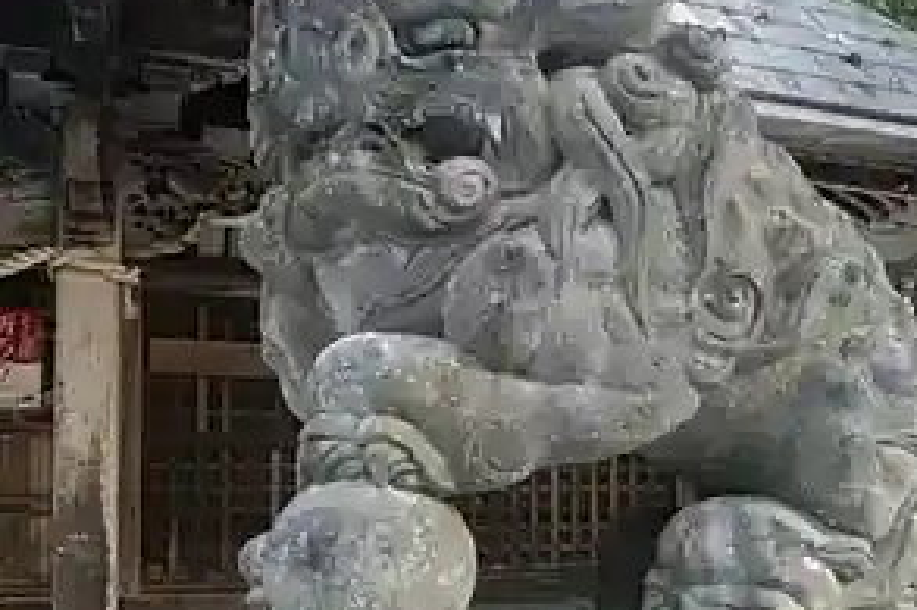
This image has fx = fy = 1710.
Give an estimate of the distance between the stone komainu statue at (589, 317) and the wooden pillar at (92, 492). 2.67 meters
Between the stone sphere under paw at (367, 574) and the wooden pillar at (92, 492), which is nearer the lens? the stone sphere under paw
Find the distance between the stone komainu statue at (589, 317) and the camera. 1.76 meters
